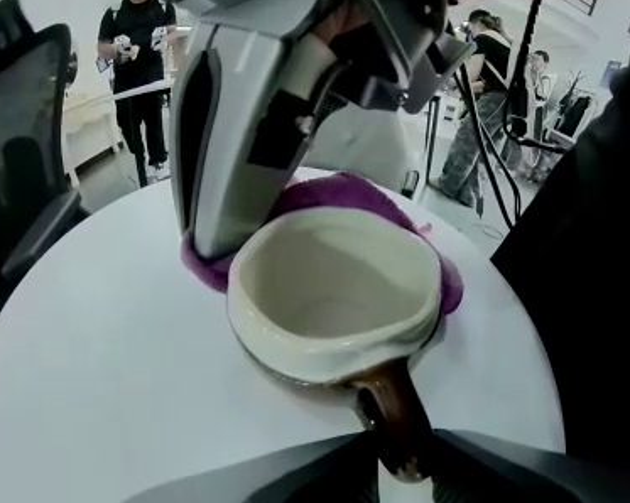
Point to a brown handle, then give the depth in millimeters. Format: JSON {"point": [392, 414], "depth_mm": 80}
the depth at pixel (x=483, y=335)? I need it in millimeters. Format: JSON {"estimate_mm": 152}
